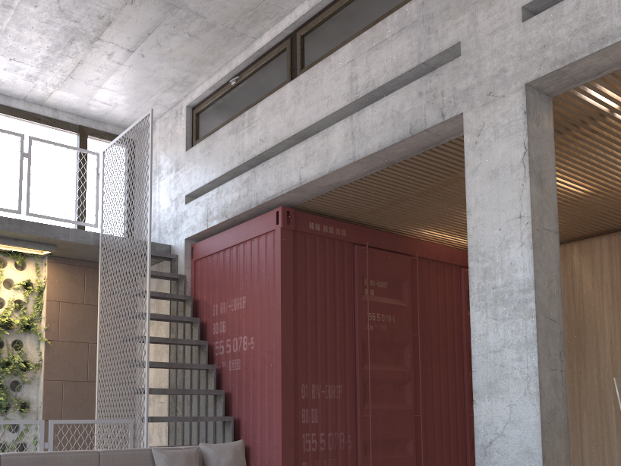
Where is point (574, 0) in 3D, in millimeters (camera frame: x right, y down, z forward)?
(1694, -1468, 4631)

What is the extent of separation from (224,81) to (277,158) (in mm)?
1770

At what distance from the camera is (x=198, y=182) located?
27.4ft

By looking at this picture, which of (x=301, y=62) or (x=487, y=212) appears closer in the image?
(x=487, y=212)

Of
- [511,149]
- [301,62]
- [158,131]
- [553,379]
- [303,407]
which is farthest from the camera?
[158,131]

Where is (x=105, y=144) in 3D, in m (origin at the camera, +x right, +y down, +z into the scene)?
(-2.85, -1.21, 9.58)

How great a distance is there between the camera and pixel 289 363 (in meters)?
6.67

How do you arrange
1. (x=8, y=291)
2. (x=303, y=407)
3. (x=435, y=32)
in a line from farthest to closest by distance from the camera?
(x=8, y=291), (x=303, y=407), (x=435, y=32)

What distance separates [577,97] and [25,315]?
6657mm

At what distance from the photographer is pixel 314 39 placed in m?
7.05

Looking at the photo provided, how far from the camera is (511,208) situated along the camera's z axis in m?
4.68

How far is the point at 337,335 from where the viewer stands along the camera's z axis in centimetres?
719

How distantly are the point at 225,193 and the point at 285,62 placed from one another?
1.54 metres

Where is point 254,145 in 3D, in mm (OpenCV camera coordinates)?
(-603, -927, 7445)

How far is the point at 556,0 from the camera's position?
16.1 feet

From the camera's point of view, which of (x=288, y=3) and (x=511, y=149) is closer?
(x=511, y=149)

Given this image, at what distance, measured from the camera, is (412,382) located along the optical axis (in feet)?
25.3

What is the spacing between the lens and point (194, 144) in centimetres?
872

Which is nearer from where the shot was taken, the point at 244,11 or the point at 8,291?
the point at 244,11

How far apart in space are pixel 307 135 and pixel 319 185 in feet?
1.91

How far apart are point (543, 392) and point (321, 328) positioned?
3.15 metres

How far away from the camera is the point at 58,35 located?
760cm

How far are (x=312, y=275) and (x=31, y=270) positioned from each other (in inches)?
149
